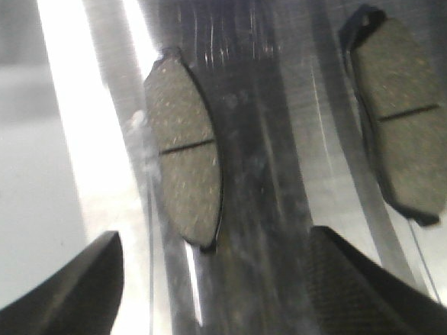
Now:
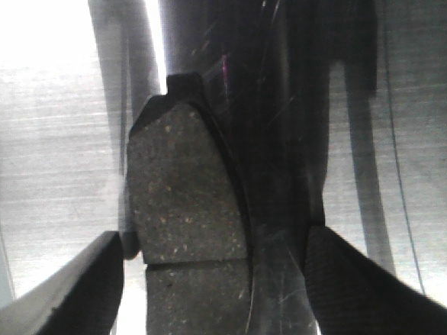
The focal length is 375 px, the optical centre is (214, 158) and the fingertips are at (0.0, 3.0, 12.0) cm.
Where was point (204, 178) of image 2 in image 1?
[185, 95]
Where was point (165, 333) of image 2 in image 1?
[173, 193]
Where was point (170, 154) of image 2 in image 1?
[166, 84]
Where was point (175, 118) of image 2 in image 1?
[168, 64]
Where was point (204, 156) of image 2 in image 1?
[184, 83]
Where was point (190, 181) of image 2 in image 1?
[178, 98]
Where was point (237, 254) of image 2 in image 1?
[209, 136]
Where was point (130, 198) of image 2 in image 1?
[147, 113]
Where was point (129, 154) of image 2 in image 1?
[145, 88]
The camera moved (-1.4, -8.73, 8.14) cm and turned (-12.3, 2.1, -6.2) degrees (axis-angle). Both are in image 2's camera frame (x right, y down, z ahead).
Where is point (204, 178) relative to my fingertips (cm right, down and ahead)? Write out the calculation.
Same point in image 1: (185, 95)
Lens distortion: small
With the camera's turn undone = (185, 95) rotated by (12.3, -2.1, 6.2) degrees = (181, 4)
Parallax in y = 4 - 178 = -174 px
Pixels from centre = 4 - 158 = -154 px
Depth = (focal length * move down - pixels from centre * move ahead) / parallax = (375 * (-8.73) - (-154) * 8.14) / (-174) = (-3273.75 - (-1253.56)) / (-174) = -2020.19 / (-174) = 11.6 cm
Right of the camera = (x - centre x) * depth / focal length = (204 - 214) * 11.6 / 375 = -0.3 cm
Down from the camera = (y - centre y) * depth / focal length = (178 - 158) * 11.6 / 375 = 0.6 cm
From the fingertips = (right, down, depth) - fingertips = (-0.3, 0.6, 11.6) - (0.0, 3.0, 12.0) = (-0.3, -2.4, -0.4) cm
Between the fingers? no
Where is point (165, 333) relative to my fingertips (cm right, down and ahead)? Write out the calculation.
Same point in image 1: (173, 193)
Lens distortion: small
With the camera's turn undone = (173, 193) rotated by (12.3, -2.1, 6.2) degrees = (160, 107)
Parallax in y = 107 - 333 = -226 px
Pixels from centre = 107 - 158 = -51 px
Depth = (focal length * move down - pixels from centre * move ahead) / parallax = (375 * (-8.73) - (-51) * 8.14) / (-226) = (-3273.75 - (-415.14)) / (-226) = -2858.61 / (-226) = 12.6 cm
Right of the camera = (x - centre x) * depth / focal length = (165 - 214) * 12.6 / 375 = -1.6 cm
Down from the camera = (y - centre y) * depth / focal length = (333 - 158) * 12.6 / 375 = 5.9 cm
From the fingertips = (right, down, depth) - fingertips = (-1.6, 5.9, 12.6) - (0.0, 3.0, 12.0) = (-1.6, 2.9, 0.6) cm
Between the fingers? no
